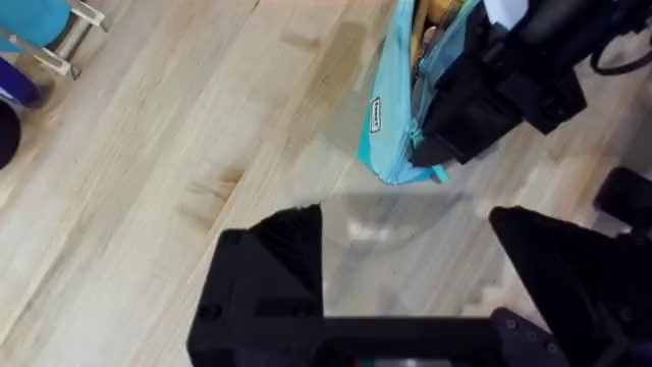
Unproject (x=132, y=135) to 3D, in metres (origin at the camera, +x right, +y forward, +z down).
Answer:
(-0.215, 0.420, -0.059)

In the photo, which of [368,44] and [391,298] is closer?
[391,298]

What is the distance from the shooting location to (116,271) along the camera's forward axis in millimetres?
405

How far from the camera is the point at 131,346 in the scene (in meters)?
0.395

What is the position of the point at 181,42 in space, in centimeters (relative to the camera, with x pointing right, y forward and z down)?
(-16.2, 42.5, -16.6)

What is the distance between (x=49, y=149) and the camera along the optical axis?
42.9 cm

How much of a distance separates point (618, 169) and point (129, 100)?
1.692 ft

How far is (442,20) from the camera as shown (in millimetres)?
366

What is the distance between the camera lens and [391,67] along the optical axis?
318 mm

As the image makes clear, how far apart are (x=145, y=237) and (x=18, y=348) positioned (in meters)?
0.186

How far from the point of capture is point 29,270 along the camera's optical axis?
0.416 meters

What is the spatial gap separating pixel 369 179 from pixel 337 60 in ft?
0.441

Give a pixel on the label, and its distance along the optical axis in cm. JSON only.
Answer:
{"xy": [376, 113], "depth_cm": 34.8}

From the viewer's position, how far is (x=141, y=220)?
1.339ft

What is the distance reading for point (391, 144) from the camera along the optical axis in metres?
0.321

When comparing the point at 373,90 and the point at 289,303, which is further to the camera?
the point at 373,90

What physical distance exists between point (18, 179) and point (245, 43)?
30.6 centimetres
